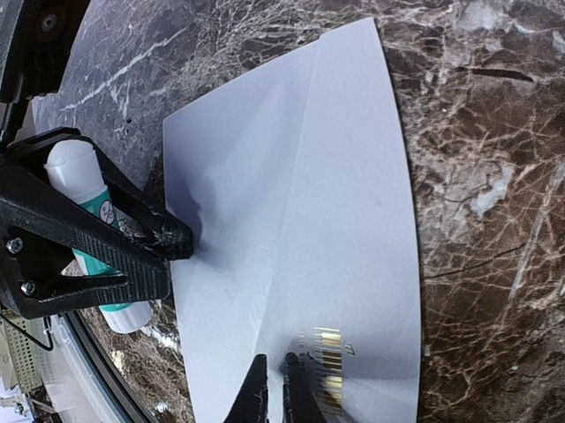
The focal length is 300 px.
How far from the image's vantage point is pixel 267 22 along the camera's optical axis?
0.340 feet

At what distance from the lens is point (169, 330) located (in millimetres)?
143

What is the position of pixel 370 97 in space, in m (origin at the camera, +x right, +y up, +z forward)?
(0.028, 0.033, 0.080)

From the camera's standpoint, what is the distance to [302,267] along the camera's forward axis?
3.68 inches

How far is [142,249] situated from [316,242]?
0.190 feet

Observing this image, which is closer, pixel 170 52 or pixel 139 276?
pixel 139 276

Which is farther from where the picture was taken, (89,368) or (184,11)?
(89,368)

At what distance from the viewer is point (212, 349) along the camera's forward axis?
120mm

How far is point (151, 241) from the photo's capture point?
12.6cm

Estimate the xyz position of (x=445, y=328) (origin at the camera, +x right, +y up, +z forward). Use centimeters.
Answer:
(4.6, -3.1, 6.8)

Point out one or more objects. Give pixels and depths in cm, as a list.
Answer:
- teal label (94, 206): 9.9 cm
- envelope (335, 220): 8.7 cm
- printed barcode (327, 370): 8.7 cm

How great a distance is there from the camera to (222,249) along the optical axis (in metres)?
0.115

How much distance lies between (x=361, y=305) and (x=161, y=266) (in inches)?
2.59

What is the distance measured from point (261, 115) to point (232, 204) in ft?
0.114

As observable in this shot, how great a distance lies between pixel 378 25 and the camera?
78 millimetres

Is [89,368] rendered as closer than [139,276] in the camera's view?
No

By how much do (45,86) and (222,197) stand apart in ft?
0.290

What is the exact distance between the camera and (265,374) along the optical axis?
0.079 m
